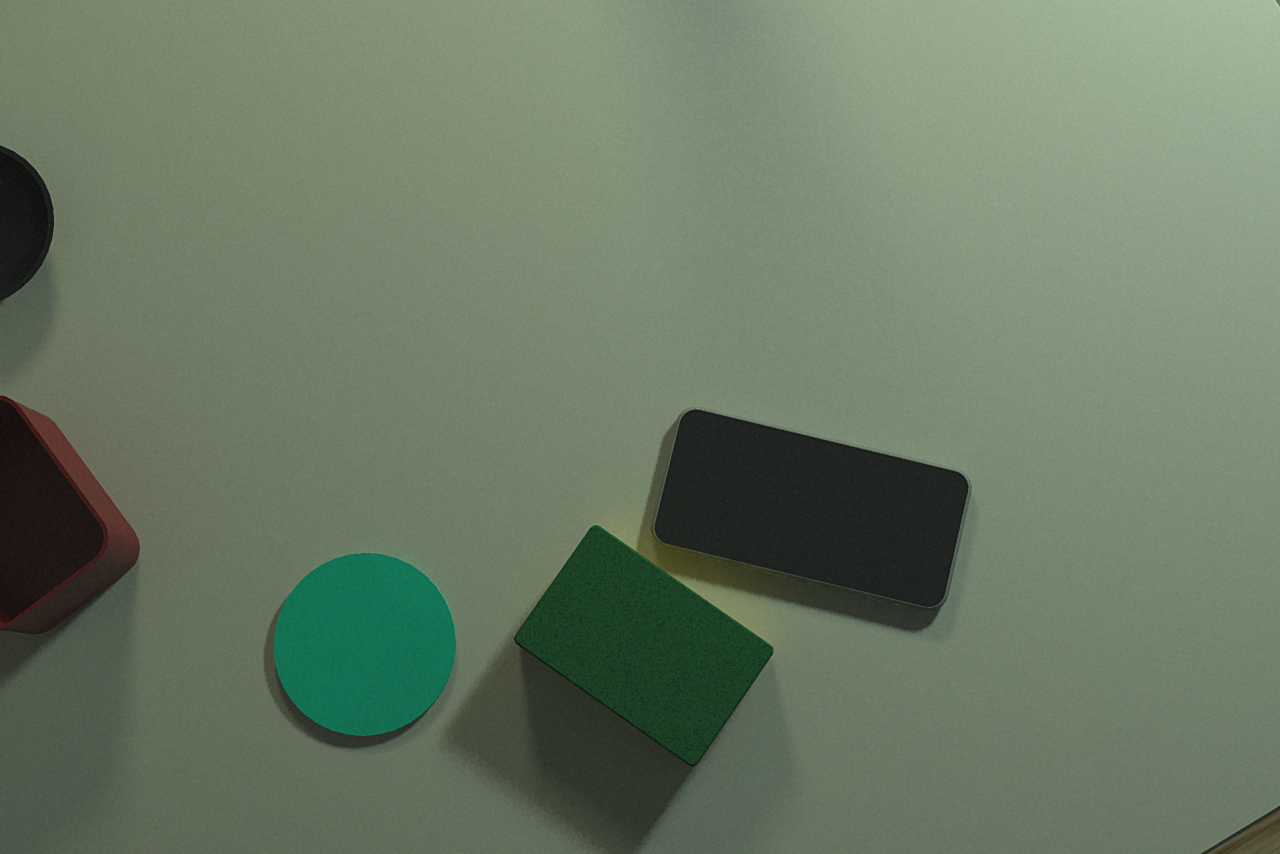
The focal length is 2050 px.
### In this picture, how far from the camera is the sponge at pixel (644, 645), in centimeters? Round it.
98

### depth from camera for the coaster at pixel (364, 644)
Measure in centimeters. Round it.
101

### Estimate the distance that separates the sponge at pixel (644, 645) and the coaster at pixel (364, 644). Measure in centimeters. Round it.
14

### distance camera the surface at (18, 527)
Measure in centimeters. Round it.
102

### distance from camera to the surface at (1270, 178), in centimeters? Round it.
104

### Quick check: how far is the surface at (718, 589) from the surface at (780, 442), in centimeters? Round it.
8

### Estimate the distance between the camera and the surface at (12, 469). Measure in centimeters. Round it.
102

### The surface at (718, 589) is how far from the camera, in centimeters? Round it.
101

